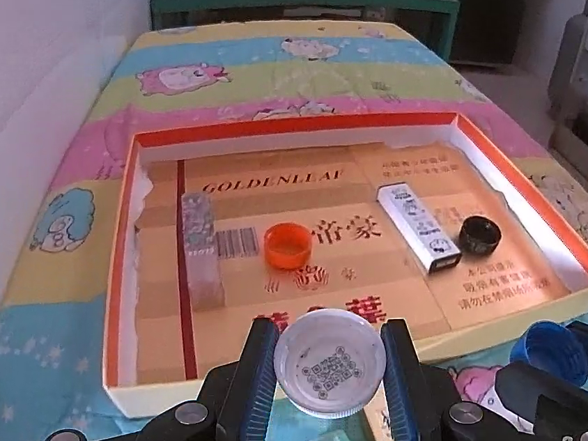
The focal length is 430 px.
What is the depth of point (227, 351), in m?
0.219
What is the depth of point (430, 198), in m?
0.335
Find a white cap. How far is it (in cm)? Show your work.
Location: (331, 357)
Edges: (304, 411), (353, 313)
Apparent size = √((353 − 304)² + (411 − 313)²) = 110 px
Actual size ≈ 3.1 cm
Distance = focal length × actual size / apparent size = 430 × 3.1 / 110 = 12.1 cm
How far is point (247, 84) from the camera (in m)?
0.490
